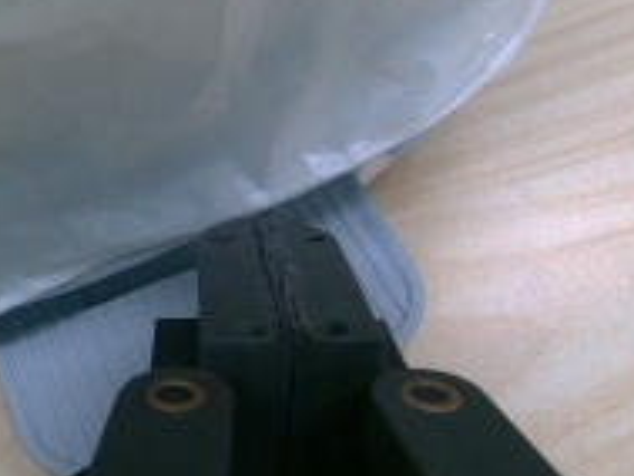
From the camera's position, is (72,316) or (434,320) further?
(434,320)

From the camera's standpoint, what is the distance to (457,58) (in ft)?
0.347

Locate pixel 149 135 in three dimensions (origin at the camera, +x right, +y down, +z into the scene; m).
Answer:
(-0.021, -0.013, 0.091)

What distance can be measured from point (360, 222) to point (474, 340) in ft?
0.093

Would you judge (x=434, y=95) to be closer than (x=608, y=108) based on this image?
Yes

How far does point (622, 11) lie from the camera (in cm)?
18.7

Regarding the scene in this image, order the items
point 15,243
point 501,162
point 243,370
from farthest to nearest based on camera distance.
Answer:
point 501,162 → point 15,243 → point 243,370

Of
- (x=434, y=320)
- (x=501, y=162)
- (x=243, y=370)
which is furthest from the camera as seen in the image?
(x=501, y=162)

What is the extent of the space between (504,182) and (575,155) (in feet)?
0.055

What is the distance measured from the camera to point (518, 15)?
0.352 feet

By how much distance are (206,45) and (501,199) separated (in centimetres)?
8.5

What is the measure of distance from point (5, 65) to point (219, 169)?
0.123 ft

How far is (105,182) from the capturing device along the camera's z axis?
0.094 meters

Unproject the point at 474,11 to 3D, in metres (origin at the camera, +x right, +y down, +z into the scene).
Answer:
(0.021, -0.030, 0.103)

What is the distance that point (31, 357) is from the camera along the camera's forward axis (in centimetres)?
10.8

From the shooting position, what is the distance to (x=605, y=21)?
0.185 m

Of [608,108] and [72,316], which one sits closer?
[72,316]

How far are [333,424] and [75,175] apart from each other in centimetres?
4.5

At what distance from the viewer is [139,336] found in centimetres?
10.5

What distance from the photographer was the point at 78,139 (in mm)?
86

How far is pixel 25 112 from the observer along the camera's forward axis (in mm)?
78

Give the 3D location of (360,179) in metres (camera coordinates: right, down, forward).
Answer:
(0.007, -0.011, 0.135)

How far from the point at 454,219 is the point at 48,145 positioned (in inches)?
3.40
